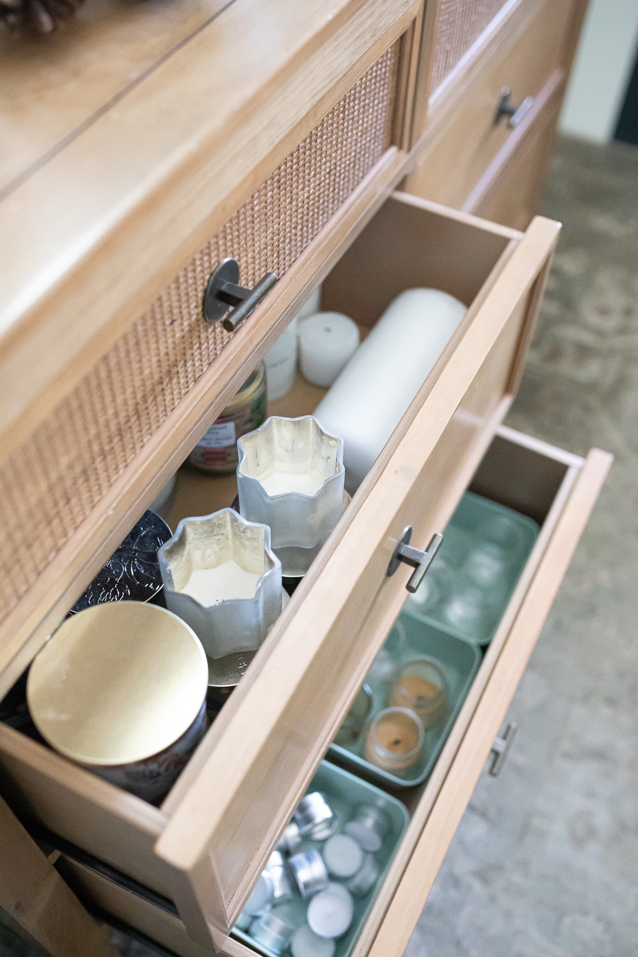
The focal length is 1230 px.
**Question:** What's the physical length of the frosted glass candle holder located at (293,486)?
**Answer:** 9.6cm

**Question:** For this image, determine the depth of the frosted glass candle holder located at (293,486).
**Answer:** 77.2cm

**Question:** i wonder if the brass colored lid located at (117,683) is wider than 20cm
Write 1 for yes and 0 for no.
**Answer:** 0

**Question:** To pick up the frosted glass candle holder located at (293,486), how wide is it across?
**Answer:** 6.4cm

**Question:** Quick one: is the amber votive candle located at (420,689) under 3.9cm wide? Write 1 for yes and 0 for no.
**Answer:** 0

